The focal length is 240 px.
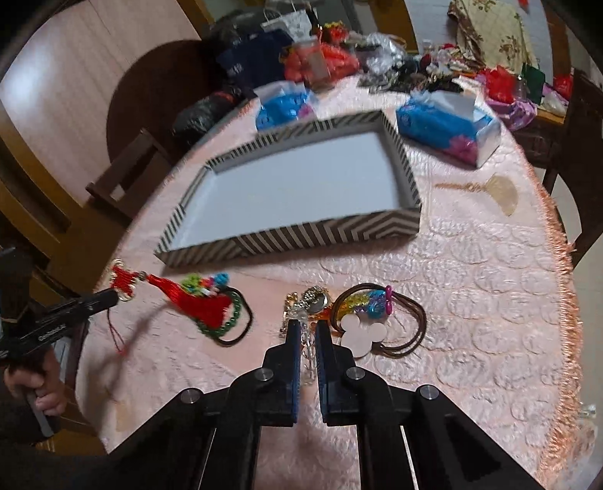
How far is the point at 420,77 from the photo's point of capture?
0.381 m

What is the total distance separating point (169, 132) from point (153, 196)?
23.49 inches

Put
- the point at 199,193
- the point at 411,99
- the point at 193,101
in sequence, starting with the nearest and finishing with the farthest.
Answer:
the point at 411,99
the point at 199,193
the point at 193,101

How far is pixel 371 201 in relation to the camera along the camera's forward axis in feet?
0.808

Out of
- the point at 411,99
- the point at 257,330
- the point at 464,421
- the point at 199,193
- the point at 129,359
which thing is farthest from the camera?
the point at 199,193

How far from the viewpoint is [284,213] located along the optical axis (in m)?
0.284

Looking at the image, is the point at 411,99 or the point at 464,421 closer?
the point at 464,421

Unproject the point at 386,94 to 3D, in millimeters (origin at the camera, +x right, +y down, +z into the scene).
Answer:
(193, -356, 446)

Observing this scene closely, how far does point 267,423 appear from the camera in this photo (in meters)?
0.060

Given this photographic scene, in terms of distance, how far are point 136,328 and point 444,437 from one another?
0.366m

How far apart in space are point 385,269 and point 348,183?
12.7cm

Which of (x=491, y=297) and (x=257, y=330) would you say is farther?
(x=257, y=330)

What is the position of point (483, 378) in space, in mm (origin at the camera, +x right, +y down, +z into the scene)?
(130, 91, 110)

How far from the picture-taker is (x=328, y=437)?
12.7 centimetres

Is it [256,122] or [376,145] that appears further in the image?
[256,122]

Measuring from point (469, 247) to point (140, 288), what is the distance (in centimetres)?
44.5

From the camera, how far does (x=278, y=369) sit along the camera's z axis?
8.1 cm

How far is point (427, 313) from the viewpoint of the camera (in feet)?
0.521

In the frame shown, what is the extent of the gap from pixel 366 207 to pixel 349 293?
107mm

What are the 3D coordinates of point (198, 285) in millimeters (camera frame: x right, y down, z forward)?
(-118, 44, 250)

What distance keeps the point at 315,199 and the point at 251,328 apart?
0.535ft

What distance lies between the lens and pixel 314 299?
7.58 inches

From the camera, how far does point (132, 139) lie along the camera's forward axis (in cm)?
81.1
